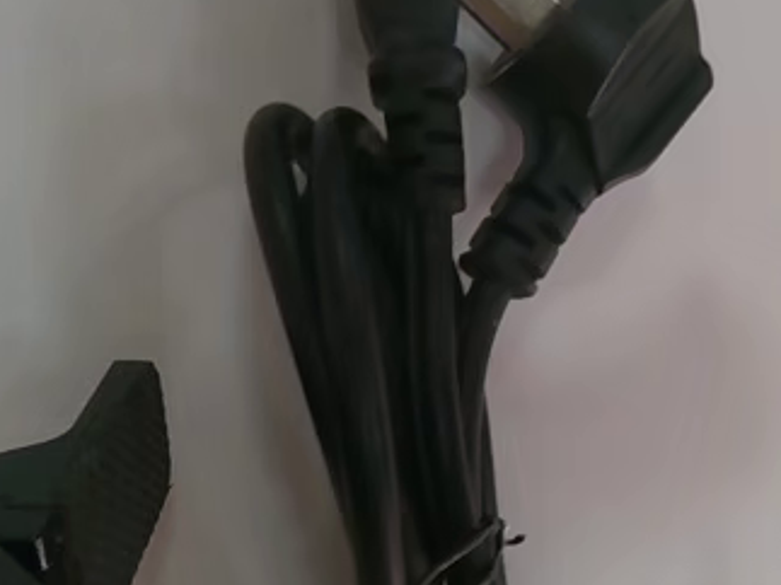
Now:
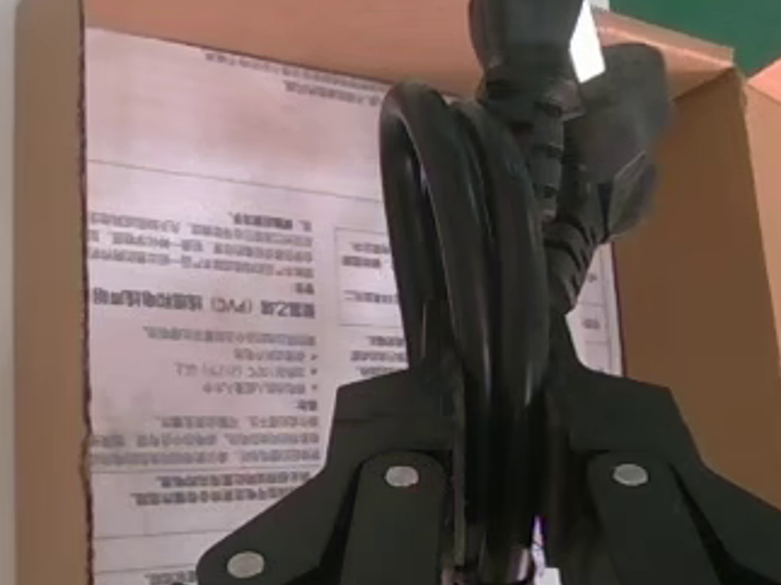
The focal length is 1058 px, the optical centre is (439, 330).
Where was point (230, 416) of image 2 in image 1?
out of view
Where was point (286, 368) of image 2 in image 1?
out of view
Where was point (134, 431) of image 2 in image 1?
out of view
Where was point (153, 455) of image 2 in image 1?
out of view
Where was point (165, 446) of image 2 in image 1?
out of view
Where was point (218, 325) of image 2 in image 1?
out of view
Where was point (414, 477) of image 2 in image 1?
on the gripper
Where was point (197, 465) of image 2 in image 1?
out of view
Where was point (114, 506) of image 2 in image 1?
out of view
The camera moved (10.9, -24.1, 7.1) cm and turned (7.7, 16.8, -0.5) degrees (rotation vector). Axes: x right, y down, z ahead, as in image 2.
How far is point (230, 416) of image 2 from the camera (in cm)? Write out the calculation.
Same point in image 1: out of view, so can't triangulate
Depth by eye: about 24.3 cm
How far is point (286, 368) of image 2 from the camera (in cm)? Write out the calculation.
Same point in image 1: out of view, so can't triangulate
Depth by eye: about 25.4 cm
